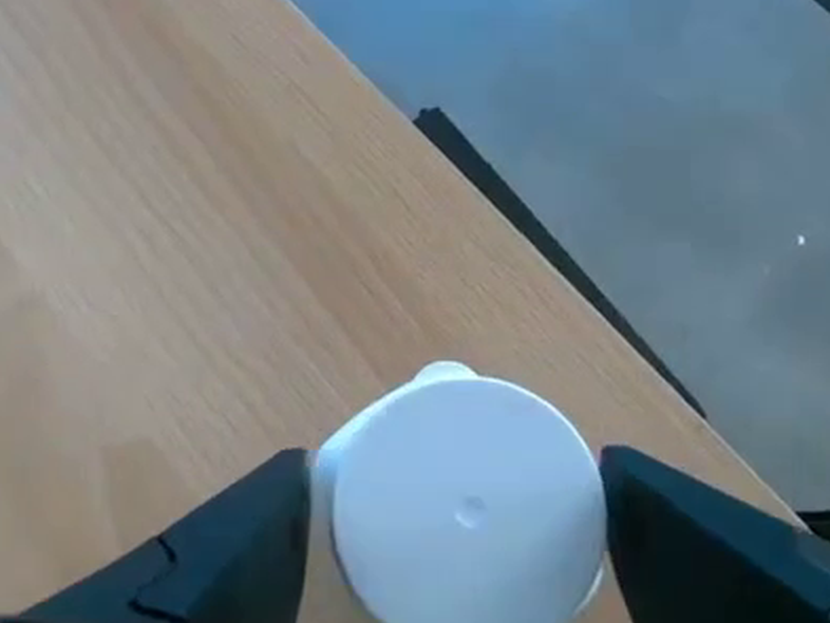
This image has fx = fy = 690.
<question>gap between jaw tips and the cap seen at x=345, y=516?</question>
<answer>24 mm</answer>
<question>Which side of the fingers is the white-capped medicine bottle on, and how far over?</question>
<answer>left by 2 mm</answer>
<question>What's the distance to the white-capped medicine bottle from the camera position?</question>
<answer>93 mm</answer>
